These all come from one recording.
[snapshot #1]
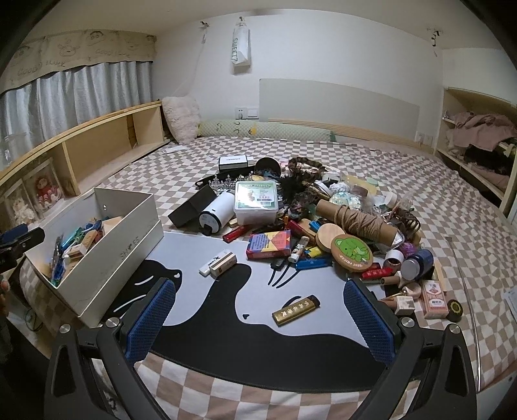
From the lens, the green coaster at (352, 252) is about 14.4 in away.
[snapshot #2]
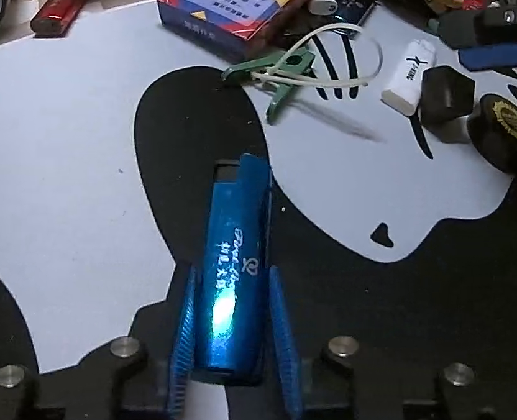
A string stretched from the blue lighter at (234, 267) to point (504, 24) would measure 6.1 in.
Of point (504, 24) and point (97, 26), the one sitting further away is point (97, 26).
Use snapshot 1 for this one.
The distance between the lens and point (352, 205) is 19.3 in.
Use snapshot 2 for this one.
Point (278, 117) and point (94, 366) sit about 5.3 in from each other.
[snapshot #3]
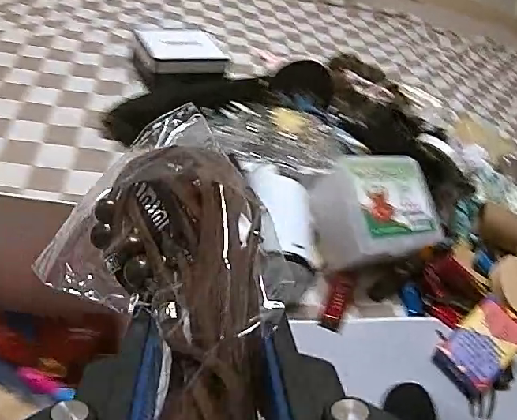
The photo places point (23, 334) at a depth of 11.5 in.
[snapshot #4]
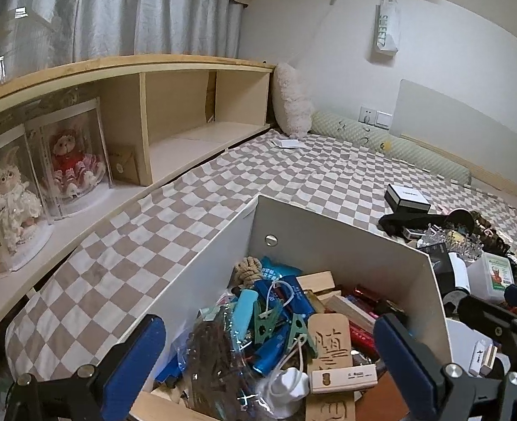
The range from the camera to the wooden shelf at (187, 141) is 32.8 in.
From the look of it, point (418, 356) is 2.5 in from the camera.
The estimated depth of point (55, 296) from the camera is 10.6 in.
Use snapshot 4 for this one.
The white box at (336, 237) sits 13.3 in from the camera.
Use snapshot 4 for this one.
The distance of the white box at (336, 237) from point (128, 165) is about 17.7 in.
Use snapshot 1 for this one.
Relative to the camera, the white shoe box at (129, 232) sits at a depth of 13.5 in.
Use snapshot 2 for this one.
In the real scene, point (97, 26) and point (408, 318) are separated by 8.3 in, point to point.
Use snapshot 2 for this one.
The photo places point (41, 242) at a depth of 4.8 in.
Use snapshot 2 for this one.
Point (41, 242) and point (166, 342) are 2.8 in apart.
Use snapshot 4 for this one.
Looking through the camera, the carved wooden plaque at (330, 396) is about 6.5 in away.
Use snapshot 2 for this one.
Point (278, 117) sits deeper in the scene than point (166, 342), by 3.4 in.
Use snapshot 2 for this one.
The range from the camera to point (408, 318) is 5.3 in.
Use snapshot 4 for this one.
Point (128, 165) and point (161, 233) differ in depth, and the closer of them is point (161, 233).
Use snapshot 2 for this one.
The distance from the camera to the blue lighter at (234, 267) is 4.8 in.
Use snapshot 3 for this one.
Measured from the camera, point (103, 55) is 25.8 in away.
